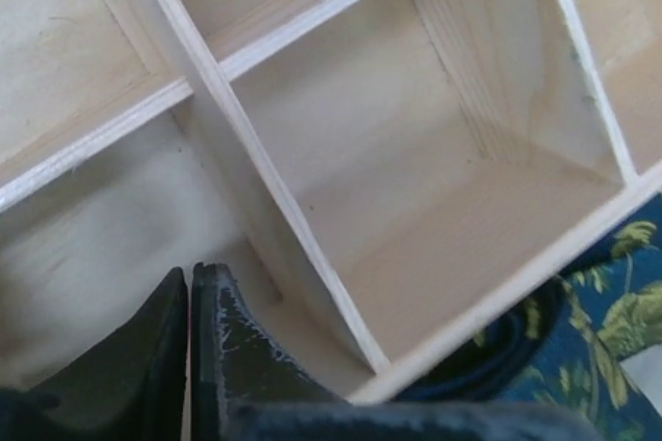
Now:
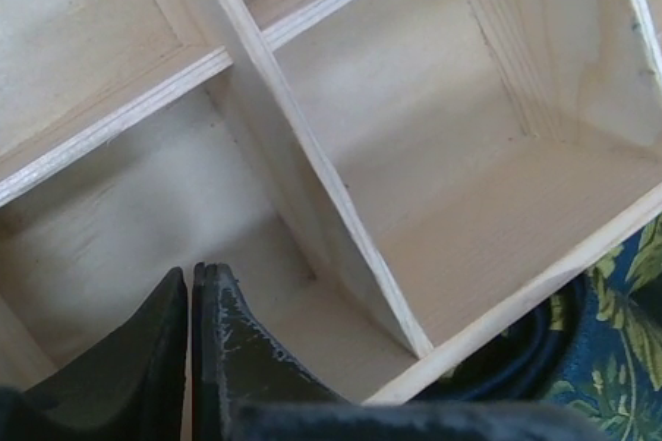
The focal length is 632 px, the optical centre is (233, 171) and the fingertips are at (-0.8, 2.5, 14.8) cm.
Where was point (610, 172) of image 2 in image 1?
[559, 192]
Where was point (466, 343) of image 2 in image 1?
[425, 358]
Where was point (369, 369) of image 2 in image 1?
[334, 382]
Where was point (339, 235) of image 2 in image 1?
[298, 256]
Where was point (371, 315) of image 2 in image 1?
[332, 333]
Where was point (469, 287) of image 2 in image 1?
[428, 307]
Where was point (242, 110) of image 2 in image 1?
[205, 137]
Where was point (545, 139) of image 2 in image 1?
[501, 162]
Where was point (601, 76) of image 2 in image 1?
[547, 103]
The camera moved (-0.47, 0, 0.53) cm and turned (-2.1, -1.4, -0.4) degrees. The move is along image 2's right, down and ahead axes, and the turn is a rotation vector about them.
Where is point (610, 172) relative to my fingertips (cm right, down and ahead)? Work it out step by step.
Same point in image 1: (559, 192)
Lens distortion: small
With the camera's turn undone = (559, 192) rotated by (2.1, 1.4, 0.4) degrees = (579, 171)
Parallax in x = 579 - 610 = -31 px
Pixels from centre = 579 - 233 = 346 px
Depth = (focal length * move right - pixels from centre * move ahead) / parallax = (632 * (-0.47) - 346 * 0.53) / (-31) = (-297.04 - 183.38) / (-31) = -480.42 / (-31) = 15.5 cm
Right of the camera = (x - centre x) * depth / focal length = (610 - 233) * 15.5 / 632 = 9.2 cm
Down from the camera = (y - centre y) * depth / focal length = (172 - 171) * 15.5 / 632 = 0.0 cm
Offset = (right, down, depth) - fingertips = (9.2, 0.0, 15.5) - (-0.8, 2.5, 14.8) = (10.0, -2.5, 0.7) cm
Between the fingers? no
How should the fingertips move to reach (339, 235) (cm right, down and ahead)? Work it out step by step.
Same point in image 1: (298, 256)
Lens distortion: small
With the camera's turn undone = (298, 256) rotated by (2.1, 1.4, 0.4) degrees = (313, 233)
Parallax in x = 313 - 339 = -26 px
Pixels from centre = 313 - 233 = 80 px
Depth = (focal length * move right - pixels from centre * move ahead) / parallax = (632 * (-0.47) - 80 * 0.53) / (-26) = (-297.04 - 42.4) / (-26) = -339.44 / (-26) = 13.1 cm
Right of the camera = (x - centre x) * depth / focal length = (339 - 233) * 13.1 / 632 = 2.2 cm
Down from the camera = (y - centre y) * depth / focal length = (235 - 171) * 13.1 / 632 = 1.3 cm
Offset = (right, down, depth) - fingertips = (2.2, 1.3, 13.1) - (-0.8, 2.5, 14.8) = (3.0, -1.2, -1.7) cm
Between the fingers? no
